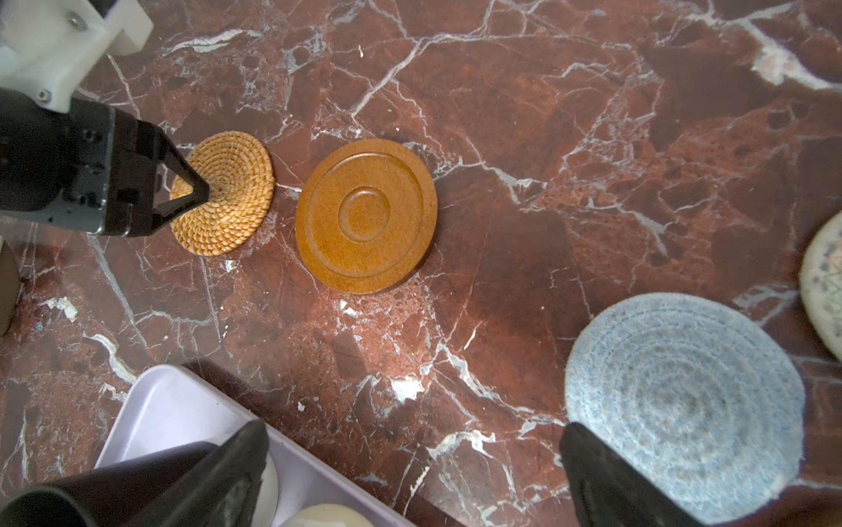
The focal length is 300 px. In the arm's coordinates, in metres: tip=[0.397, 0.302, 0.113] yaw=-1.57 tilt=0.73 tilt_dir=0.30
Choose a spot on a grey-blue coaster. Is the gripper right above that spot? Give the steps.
Grey-blue coaster: at (685, 388)
Going straight down, the gripper lands at: (447, 386)
Gap right in the picture ≈ 0.127 m
Gap up in the picture ≈ 0.003 m
Picture right, in the arm's axes = (cos(yaw), sin(yaw)) = (cos(-1.57), sin(-1.57)) = (0.001, -1.000)
Picture up, in the arm's axes = (-sin(yaw), cos(yaw)) = (1.000, 0.001)
Move = gap right * picture right + gap up * picture up = 0.127 * (0.001, -1.000) + 0.003 * (1.000, 0.001) = (0.003, -0.127) m
Target = tip + move = (0.397, 0.302) + (0.003, -0.127) = (0.400, 0.175) m
Length of the move = sqrt(0.003^2 + (-0.127)^2) = 0.127 m
Lined up (within 0.02 m)? 0.127 >= 0.02, so no
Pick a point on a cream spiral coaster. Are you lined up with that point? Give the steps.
Cream spiral coaster: at (229, 158)
Going straight down, the gripper lands at: (447, 386)
Gap right in the picture ≈ -0.183 m
Gap up in the picture ≈ 0.172 m
Picture right, in the arm's axes = (cos(yaw), sin(yaw)) = (cos(-1.57), sin(-1.57)) = (0.001, -1.000)
Picture up, in the arm's axes = (-sin(yaw), cos(yaw)) = (1.000, 0.001)
Move = gap right * picture right + gap up * picture up = -0.183 * (0.001, -1.000) + 0.172 * (1.000, 0.001) = (0.172, 0.183) m
Target = tip + move = (0.397, 0.302) + (0.172, 0.183) = (0.569, 0.485) m
Length of the move = sqrt(0.172^2 + 0.183^2) = 0.251 m
Lined up (within 0.02 m)? 0.251 >= 0.02, so no
